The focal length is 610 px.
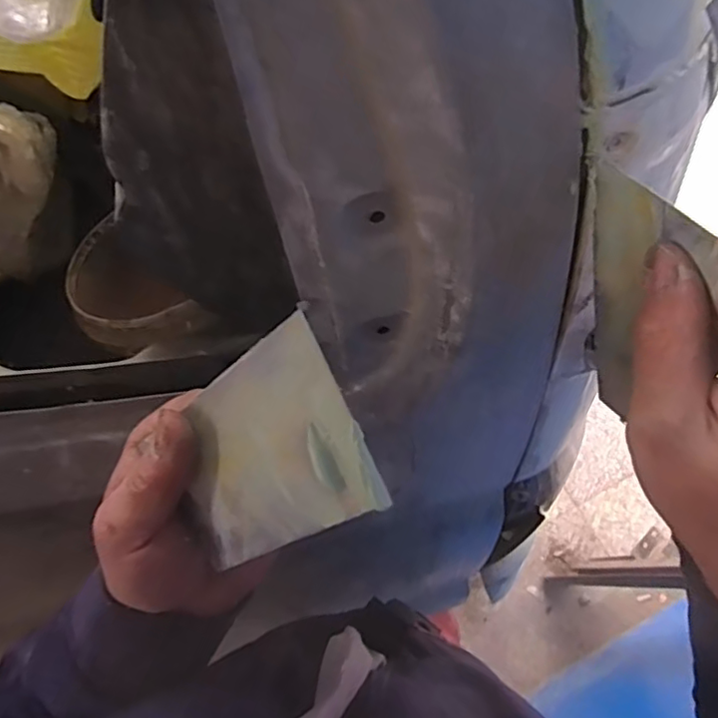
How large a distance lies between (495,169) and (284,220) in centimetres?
8.9

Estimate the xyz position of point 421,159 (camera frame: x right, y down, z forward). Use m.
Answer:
(0.024, -0.077, 0.236)

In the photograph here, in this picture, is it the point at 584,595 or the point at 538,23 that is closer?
the point at 538,23

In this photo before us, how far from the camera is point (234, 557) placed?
291mm

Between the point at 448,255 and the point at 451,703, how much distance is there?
0.254 metres

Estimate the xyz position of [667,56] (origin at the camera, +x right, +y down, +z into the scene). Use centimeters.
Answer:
(11.7, -11.5, 23.2)

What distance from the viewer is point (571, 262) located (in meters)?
0.308

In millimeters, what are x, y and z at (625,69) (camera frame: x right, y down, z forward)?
(98, -107, 226)

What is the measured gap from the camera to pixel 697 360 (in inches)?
8.71

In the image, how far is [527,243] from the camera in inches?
11.23

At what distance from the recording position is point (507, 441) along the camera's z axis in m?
0.462

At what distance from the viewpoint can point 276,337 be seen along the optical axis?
8.84 inches

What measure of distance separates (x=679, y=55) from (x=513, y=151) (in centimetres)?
7.4

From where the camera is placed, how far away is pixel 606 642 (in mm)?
1387

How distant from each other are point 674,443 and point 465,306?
4.70 inches

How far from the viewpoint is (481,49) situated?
0.666 feet

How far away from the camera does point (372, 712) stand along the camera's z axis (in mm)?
313

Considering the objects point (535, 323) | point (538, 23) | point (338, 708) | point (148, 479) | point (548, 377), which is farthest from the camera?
point (548, 377)

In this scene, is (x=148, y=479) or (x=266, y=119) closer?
(x=266, y=119)

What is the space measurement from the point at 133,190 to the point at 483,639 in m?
1.437

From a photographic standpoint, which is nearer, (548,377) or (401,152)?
(401,152)

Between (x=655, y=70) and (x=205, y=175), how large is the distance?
0.244 metres

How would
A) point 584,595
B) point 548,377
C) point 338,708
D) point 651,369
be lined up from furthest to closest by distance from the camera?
1. point 584,595
2. point 548,377
3. point 338,708
4. point 651,369
